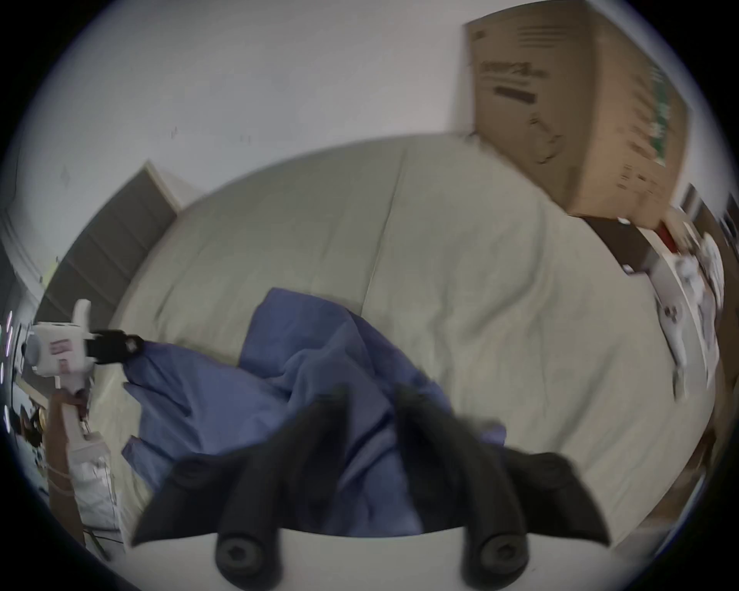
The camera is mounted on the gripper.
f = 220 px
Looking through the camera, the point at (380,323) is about 251 mm away.
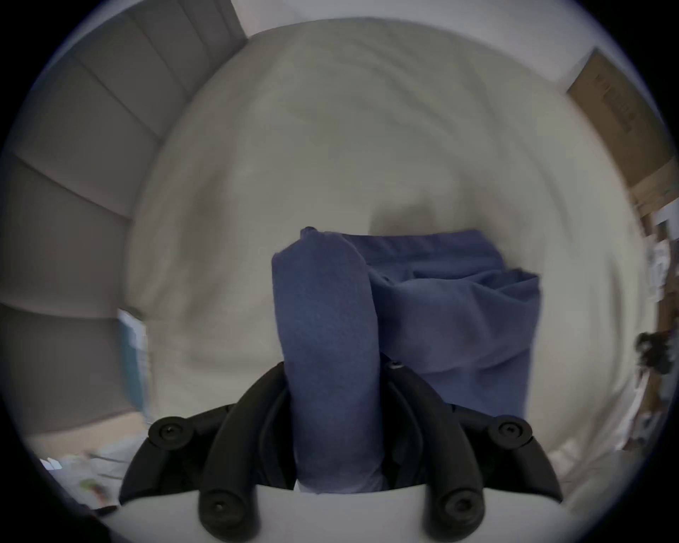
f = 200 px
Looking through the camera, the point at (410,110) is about 186 mm away.
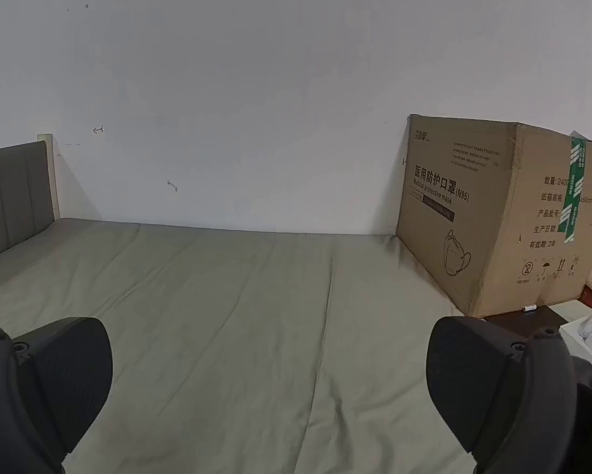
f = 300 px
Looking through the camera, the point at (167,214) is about 1164 mm away.
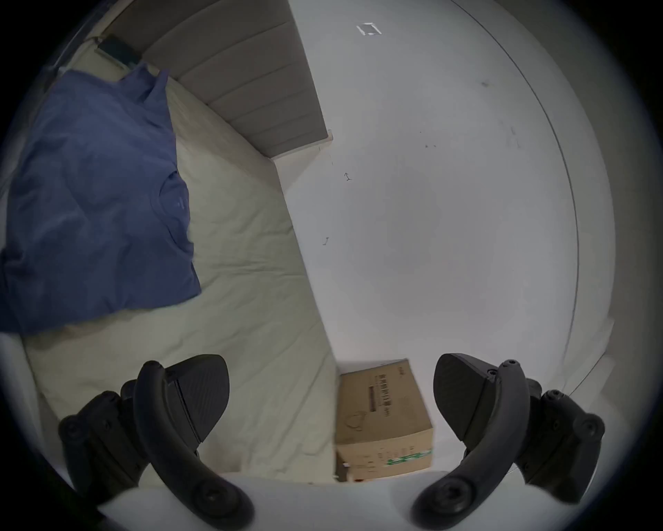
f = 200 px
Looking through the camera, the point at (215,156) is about 461 mm away.
